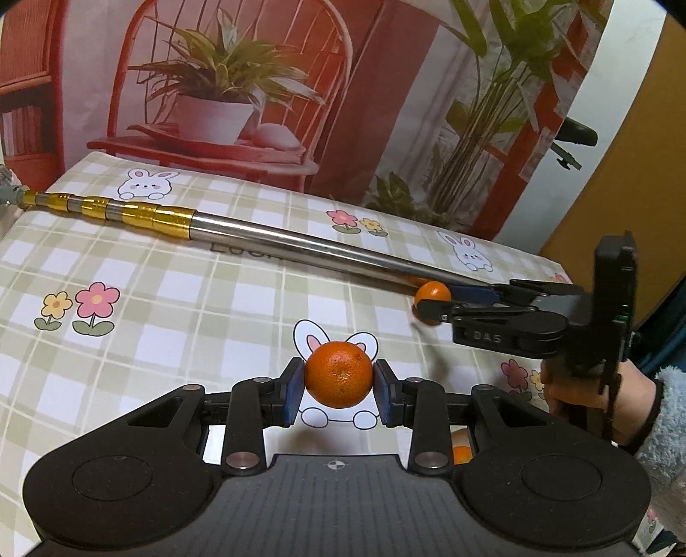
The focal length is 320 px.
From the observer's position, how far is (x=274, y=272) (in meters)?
0.293

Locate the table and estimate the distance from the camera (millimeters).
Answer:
(180,300), 237 millimeters

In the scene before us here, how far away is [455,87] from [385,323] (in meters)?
0.491

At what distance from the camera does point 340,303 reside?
294 millimetres

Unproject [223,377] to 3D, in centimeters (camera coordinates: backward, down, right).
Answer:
(-20.6, 6.2, -7.9)

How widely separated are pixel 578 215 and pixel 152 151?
0.883 m

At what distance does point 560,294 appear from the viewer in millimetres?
232

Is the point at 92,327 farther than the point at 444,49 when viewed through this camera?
No

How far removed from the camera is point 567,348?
0.579ft

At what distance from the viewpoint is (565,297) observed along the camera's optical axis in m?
0.223

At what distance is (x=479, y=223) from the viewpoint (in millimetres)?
732

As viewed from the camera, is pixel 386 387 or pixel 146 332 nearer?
pixel 386 387

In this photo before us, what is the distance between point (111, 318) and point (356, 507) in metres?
0.236

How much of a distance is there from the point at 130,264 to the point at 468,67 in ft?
2.045

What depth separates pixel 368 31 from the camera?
40.0cm

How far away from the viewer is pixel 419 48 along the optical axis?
16.83 inches

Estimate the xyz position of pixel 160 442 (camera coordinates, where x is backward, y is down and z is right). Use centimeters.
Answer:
(-6.1, 3.7, -4.2)

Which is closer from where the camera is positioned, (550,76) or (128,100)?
(128,100)
